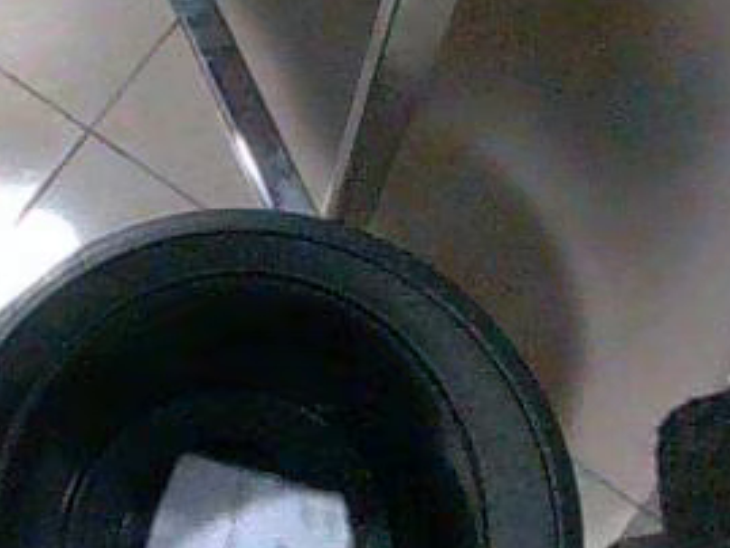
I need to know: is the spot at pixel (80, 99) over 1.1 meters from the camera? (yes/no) no
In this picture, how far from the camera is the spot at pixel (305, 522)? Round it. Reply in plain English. Looks like 0.59 meters.
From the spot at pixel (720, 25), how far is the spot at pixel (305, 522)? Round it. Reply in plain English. It's about 0.42 meters.
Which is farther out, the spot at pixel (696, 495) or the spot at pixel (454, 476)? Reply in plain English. The spot at pixel (454, 476).
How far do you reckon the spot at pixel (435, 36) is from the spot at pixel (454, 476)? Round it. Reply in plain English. About 0.20 meters apart.
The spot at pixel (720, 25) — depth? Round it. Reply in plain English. Approximately 0.75 meters.
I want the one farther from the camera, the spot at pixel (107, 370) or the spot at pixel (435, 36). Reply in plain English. The spot at pixel (107, 370), by depth.
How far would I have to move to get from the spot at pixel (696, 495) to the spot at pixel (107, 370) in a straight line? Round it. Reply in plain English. Approximately 0.42 meters.
